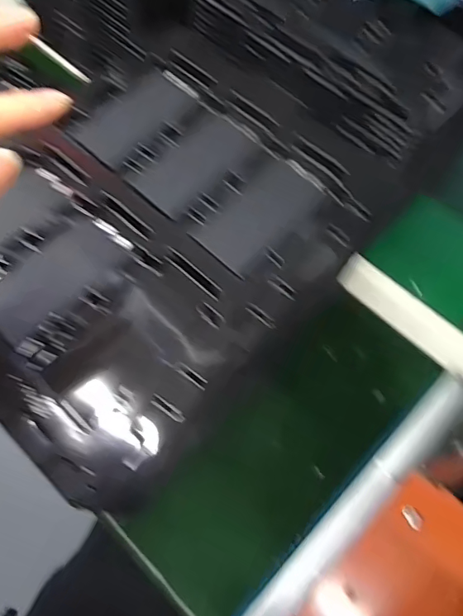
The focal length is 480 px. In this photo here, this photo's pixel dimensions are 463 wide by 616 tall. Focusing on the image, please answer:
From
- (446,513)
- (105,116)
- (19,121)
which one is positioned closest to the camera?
(19,121)

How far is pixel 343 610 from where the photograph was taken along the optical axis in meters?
0.312

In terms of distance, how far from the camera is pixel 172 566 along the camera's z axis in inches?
14.85

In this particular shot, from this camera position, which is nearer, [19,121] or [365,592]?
[19,121]

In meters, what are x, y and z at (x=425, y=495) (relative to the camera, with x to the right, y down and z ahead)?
(0.121, 0.117, 0.309)

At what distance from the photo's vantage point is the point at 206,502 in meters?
0.395

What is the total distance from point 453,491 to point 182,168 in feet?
0.875

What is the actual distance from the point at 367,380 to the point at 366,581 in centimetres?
17.0

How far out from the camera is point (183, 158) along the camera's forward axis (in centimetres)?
32.3

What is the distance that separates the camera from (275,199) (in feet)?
1.012

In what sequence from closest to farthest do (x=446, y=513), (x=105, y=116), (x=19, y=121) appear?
(x=19, y=121)
(x=446, y=513)
(x=105, y=116)

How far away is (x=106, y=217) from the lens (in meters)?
0.299

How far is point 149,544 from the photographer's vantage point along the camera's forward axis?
1.232 ft

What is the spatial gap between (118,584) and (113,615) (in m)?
0.026

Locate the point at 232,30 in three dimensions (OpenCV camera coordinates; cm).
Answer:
(0.0, -21.8, 37.0)

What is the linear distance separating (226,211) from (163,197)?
0.042m

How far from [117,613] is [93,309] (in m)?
0.345

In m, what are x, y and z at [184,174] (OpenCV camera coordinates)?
(-0.032, -0.090, 0.317)

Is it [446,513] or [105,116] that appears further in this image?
[105,116]

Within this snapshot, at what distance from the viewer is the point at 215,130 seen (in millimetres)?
332

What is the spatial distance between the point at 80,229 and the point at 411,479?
0.866ft

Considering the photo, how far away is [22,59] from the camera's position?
58.7cm
